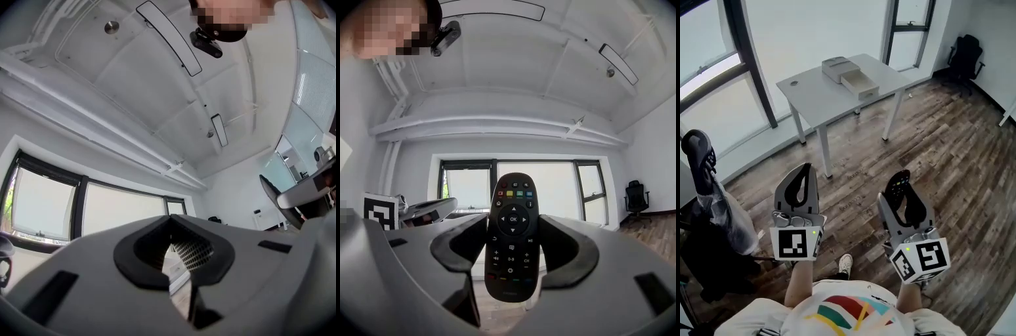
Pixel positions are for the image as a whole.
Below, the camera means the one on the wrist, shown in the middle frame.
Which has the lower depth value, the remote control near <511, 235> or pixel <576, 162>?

The remote control near <511, 235> is closer to the camera.

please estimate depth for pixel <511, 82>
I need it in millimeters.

Close to 1601 millimeters.

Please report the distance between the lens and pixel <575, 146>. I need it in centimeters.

Looks like 163.8 centimeters.

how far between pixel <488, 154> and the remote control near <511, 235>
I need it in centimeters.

It comes to 138.6 centimeters.

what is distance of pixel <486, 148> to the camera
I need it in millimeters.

About 1383 millimeters.

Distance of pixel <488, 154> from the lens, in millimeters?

I'd estimate 1421 millimeters.

